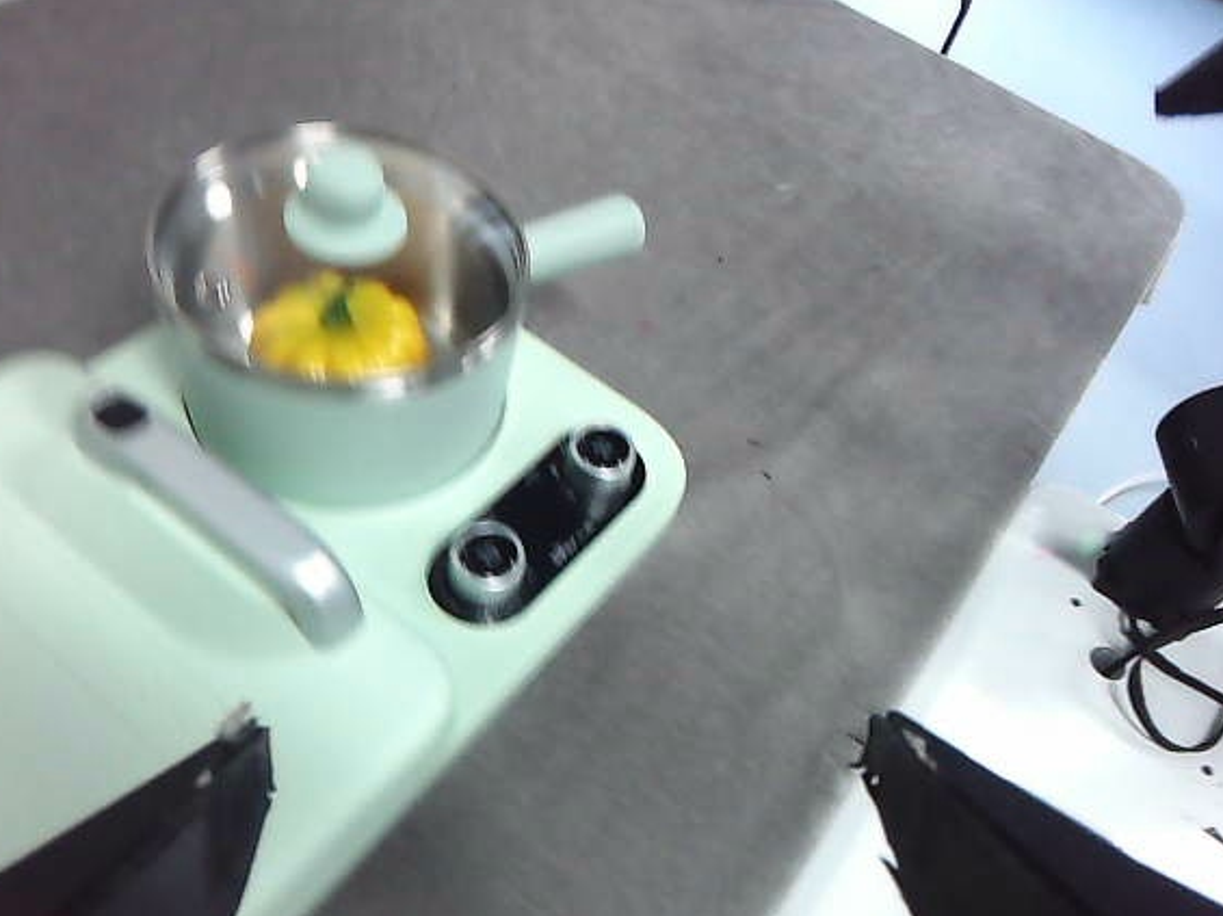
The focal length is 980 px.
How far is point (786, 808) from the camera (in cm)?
46.4
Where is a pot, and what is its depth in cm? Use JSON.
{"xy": [250, 219], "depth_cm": 42.8}
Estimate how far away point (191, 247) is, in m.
0.412
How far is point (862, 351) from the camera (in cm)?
65.1
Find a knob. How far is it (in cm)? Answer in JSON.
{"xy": [485, 559], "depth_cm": 43.2}
